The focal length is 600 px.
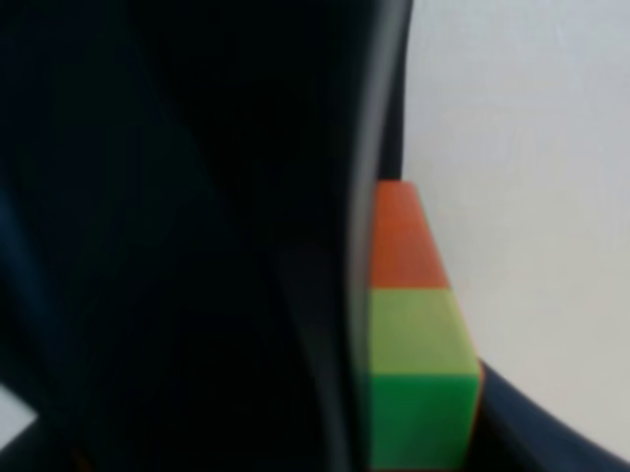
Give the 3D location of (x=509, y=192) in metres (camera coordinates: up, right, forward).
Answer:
(0.044, 0.146, 0.470)

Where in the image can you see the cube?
(413, 333)

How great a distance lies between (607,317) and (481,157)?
0.151 meters

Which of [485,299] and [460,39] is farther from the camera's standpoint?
[460,39]

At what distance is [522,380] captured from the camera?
40.6 cm

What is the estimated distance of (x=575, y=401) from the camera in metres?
0.390

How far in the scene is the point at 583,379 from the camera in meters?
0.396

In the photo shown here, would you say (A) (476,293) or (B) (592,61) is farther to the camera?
(B) (592,61)

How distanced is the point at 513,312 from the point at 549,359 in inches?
1.57

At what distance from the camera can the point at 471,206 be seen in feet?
1.511

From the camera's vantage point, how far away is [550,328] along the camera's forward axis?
16.45 inches

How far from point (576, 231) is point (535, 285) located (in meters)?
0.060

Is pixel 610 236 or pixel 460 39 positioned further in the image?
pixel 460 39

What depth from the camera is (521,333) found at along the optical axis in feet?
1.376

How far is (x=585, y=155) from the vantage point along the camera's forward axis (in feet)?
1.615

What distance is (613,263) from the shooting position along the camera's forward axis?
445mm

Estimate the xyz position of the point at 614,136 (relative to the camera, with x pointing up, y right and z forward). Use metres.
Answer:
(0.093, 0.243, 0.504)

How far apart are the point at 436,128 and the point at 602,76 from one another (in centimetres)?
17.0
